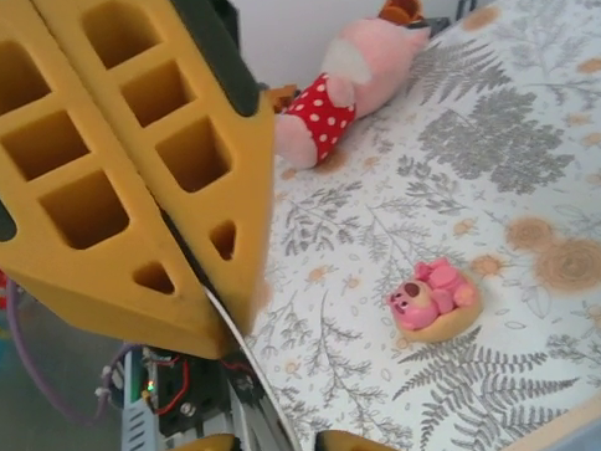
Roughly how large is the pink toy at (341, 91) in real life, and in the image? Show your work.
True size ≈ 18.0 cm
Edge pixels: (283, 156), (400, 26)
Size in pixels = √((400 − 283)² + (156 − 26)²) = 175 px
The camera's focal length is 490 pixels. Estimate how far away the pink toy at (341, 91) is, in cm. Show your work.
Distance from the camera = focal length × true size ÷ size in pixels = 490 × 18.0 ÷ 175 = 50.4 cm
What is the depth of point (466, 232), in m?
0.390
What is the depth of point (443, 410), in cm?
31.6
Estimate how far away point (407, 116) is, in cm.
51.9
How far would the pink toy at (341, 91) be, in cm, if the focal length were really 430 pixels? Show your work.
Distance from the camera = focal length × true size ÷ size in pixels = 430 × 18.0 ÷ 175 = 44.2 cm
